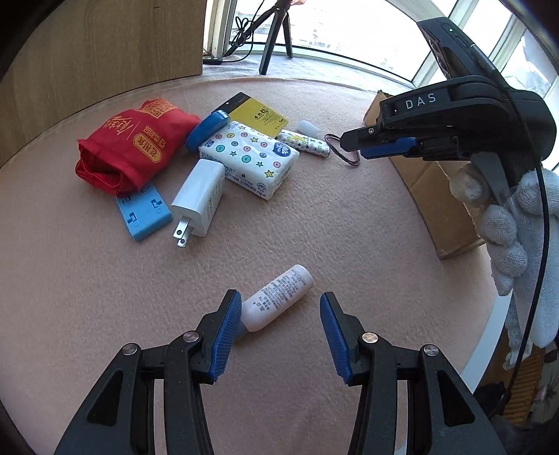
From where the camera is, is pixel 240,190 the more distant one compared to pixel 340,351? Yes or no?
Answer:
Yes.
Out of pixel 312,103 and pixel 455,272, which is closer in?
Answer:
pixel 455,272
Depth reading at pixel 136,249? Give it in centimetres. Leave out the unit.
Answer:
14.0
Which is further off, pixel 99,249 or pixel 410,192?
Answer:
pixel 410,192
